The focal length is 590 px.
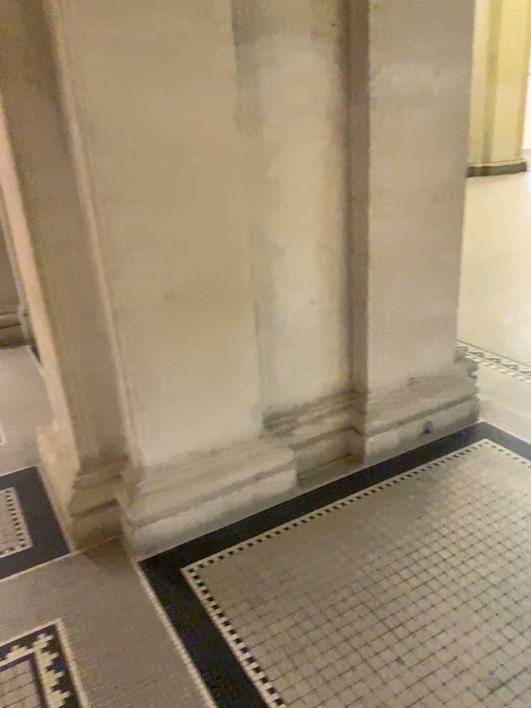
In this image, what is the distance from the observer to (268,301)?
7.89ft

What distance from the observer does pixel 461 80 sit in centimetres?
243

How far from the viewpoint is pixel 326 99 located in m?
2.24

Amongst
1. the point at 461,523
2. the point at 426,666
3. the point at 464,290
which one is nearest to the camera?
the point at 426,666

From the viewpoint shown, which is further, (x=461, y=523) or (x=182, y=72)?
(x=461, y=523)

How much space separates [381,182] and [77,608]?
1946 millimetres

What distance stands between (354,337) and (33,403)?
2019 mm

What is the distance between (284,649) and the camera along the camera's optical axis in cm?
176

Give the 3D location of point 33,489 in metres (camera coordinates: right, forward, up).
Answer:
(-0.96, 2.45, -0.60)

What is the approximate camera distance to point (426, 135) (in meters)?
2.42

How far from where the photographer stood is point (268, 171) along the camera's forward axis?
222 cm

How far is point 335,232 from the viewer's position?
8.06 ft

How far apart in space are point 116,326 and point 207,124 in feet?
2.43

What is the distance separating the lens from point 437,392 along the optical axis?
285 centimetres

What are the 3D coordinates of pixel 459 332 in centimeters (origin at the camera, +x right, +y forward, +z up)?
(138, 415, 10)

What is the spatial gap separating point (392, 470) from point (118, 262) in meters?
1.50

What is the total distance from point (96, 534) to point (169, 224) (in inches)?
47.8

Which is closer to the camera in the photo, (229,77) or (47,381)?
(229,77)

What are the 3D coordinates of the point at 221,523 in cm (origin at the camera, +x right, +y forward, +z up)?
(-17, 235, -71)

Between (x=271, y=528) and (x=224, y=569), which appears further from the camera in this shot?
(x=271, y=528)

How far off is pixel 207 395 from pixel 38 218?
2.86ft

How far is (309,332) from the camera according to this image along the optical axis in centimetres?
256

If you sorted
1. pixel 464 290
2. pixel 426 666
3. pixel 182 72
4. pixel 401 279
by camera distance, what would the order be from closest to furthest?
pixel 426 666
pixel 182 72
pixel 401 279
pixel 464 290
